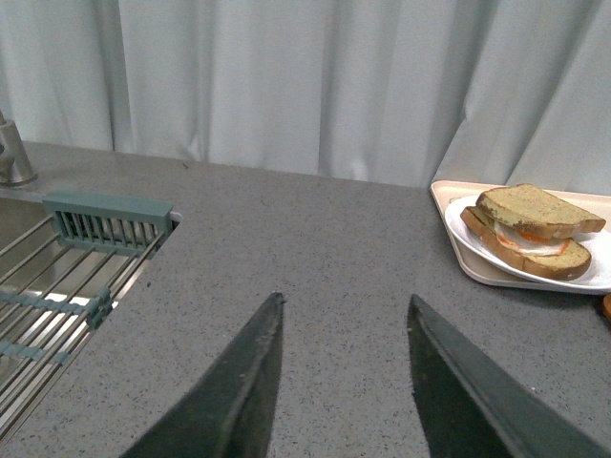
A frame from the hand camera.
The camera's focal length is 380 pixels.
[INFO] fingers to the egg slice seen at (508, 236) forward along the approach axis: 326mm.
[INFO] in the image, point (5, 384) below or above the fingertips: Below.
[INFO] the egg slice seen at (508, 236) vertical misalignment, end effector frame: 166mm down.
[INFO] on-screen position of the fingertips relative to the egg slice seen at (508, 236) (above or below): Below.
